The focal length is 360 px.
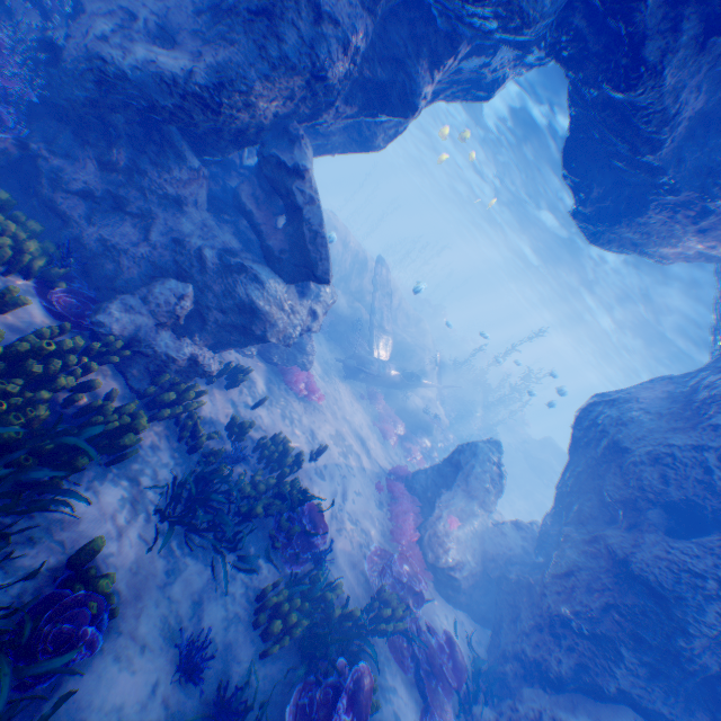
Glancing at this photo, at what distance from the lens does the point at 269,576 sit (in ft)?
22.5

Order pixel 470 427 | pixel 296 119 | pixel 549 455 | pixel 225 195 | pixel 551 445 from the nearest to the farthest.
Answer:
pixel 296 119
pixel 225 195
pixel 470 427
pixel 549 455
pixel 551 445

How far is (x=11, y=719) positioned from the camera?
3203mm

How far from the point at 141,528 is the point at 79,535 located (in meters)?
0.98

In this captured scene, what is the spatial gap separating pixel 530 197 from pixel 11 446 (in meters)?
26.0

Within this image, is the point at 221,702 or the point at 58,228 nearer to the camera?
the point at 221,702

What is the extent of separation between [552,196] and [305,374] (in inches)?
676

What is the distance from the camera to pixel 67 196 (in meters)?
6.68

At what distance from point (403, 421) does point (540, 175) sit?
1484 centimetres

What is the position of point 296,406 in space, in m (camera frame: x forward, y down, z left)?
(11.46, 1.45, 2.02)

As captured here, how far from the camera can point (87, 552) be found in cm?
422

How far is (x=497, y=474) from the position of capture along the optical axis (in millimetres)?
12320

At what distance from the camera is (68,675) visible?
12.2 ft

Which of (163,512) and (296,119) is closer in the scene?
(163,512)

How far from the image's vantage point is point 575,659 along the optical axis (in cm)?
766

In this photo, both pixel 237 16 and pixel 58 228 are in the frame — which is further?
pixel 58 228

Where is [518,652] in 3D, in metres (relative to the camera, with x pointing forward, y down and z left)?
(8.97, 7.27, -3.94)

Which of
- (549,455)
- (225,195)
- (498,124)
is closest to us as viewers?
(225,195)

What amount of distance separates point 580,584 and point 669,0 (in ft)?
34.9

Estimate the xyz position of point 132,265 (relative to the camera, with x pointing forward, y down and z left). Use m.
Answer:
(7.09, -1.87, 4.48)

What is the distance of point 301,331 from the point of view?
10031 mm

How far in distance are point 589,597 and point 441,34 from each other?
1192 centimetres

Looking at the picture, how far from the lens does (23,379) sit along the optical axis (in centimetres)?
451
